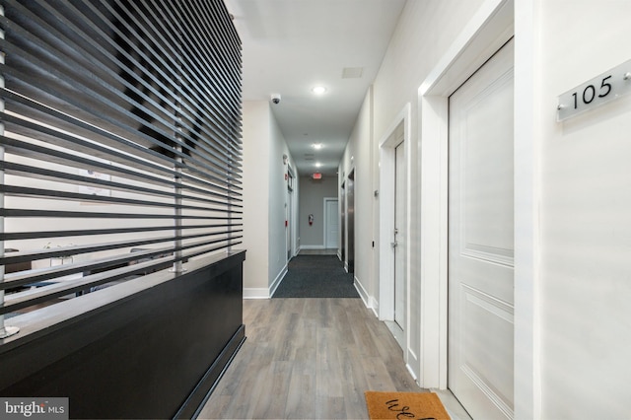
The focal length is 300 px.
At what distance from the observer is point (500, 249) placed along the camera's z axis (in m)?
1.42

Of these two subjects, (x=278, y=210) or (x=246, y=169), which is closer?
(x=246, y=169)

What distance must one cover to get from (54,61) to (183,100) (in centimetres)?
78

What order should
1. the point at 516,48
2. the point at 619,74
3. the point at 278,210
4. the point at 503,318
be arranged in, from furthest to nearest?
the point at 278,210, the point at 503,318, the point at 516,48, the point at 619,74

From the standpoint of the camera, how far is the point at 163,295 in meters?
1.31

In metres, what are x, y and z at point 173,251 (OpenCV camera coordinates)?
(-0.70, 0.21, 1.46)

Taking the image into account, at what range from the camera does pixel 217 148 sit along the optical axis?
210cm

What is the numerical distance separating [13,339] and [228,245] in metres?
1.56

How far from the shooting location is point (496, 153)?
4.78ft

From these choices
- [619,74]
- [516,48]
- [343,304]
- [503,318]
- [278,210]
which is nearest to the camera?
[619,74]

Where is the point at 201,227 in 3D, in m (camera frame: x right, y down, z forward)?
(-0.66, 0.10, 1.72)

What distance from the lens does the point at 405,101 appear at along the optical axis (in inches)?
95.0

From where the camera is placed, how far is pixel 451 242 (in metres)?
1.89

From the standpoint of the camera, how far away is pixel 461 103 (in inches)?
71.1

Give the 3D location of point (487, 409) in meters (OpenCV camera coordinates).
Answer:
(0.88, 1.02, 1.51)

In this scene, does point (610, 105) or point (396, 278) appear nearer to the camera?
point (610, 105)

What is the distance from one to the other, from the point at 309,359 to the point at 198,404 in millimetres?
910

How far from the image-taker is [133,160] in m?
1.10

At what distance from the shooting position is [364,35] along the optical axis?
2816mm

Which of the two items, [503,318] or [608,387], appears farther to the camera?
[503,318]

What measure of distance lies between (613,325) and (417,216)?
4.32ft

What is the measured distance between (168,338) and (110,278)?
540 millimetres

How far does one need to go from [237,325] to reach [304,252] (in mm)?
7643
